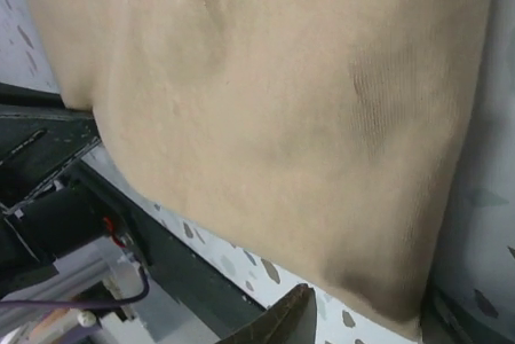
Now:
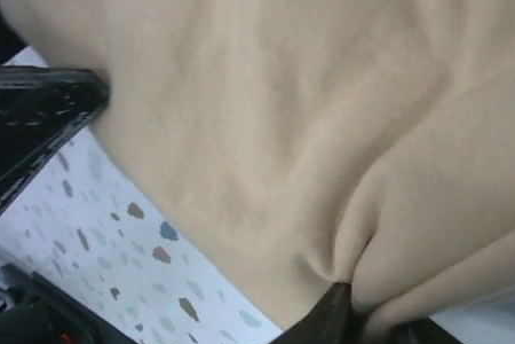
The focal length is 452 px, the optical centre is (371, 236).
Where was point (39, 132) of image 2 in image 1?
moved
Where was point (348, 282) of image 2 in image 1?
moved
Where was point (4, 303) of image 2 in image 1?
[57, 188]
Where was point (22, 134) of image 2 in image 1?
moved
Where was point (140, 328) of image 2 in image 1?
[158, 207]
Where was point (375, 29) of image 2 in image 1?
out of view
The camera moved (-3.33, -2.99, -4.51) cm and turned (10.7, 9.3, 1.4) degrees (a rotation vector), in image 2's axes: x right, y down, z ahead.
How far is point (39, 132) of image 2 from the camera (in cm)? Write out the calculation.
In image 1: it moved, so can't triangulate
Depth by eye: about 15.4 cm
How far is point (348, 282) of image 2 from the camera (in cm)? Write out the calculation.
In image 1: it moved, so can't triangulate
Depth by eye: about 13.4 cm
